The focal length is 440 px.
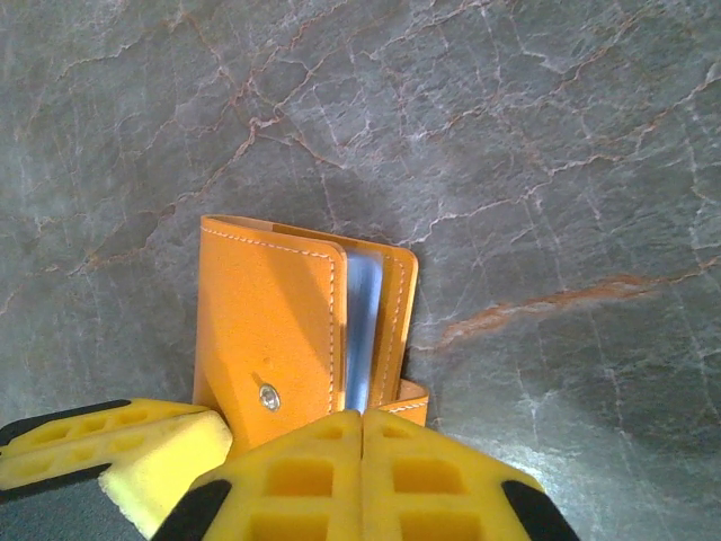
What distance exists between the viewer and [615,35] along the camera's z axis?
0.10 meters

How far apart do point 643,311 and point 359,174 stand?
8.7cm

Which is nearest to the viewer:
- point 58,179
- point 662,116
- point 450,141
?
point 662,116

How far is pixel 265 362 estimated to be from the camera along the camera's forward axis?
133mm

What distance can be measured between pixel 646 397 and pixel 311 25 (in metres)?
0.15

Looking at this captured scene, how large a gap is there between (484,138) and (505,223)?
0.02 metres

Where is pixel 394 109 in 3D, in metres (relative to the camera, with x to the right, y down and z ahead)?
(0.009, -0.048, 0.134)

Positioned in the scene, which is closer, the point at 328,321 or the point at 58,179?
the point at 328,321

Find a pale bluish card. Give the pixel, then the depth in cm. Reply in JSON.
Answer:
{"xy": [361, 321], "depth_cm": 12.4}

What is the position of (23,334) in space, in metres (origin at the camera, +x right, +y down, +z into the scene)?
(-0.207, 0.041, 0.264)

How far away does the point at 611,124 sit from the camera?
10.5cm

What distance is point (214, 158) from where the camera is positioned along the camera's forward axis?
0.17m

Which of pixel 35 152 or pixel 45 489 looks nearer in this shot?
pixel 45 489

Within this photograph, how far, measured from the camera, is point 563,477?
113mm

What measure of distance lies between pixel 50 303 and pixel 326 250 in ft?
0.71

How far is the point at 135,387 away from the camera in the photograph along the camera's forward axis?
0.680ft

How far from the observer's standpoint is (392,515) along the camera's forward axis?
56 millimetres

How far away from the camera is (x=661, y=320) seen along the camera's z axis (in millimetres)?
101
